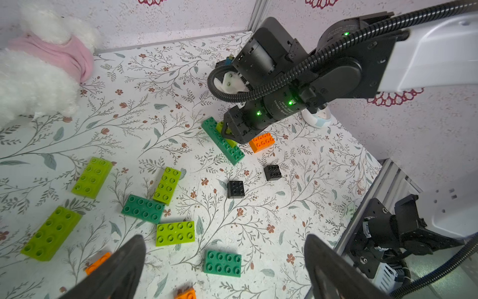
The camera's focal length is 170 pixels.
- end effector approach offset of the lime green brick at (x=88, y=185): 16.7 cm
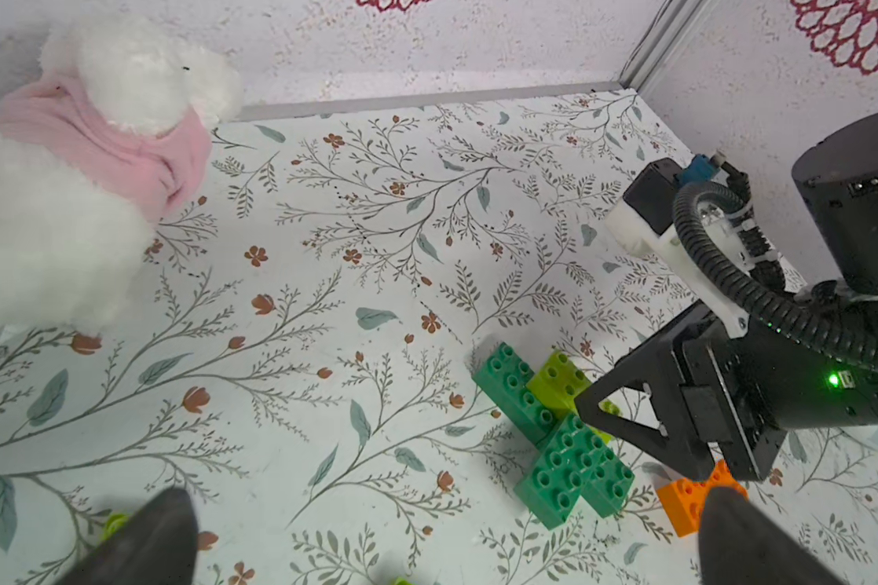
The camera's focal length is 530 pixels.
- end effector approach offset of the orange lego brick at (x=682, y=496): 19.2 cm
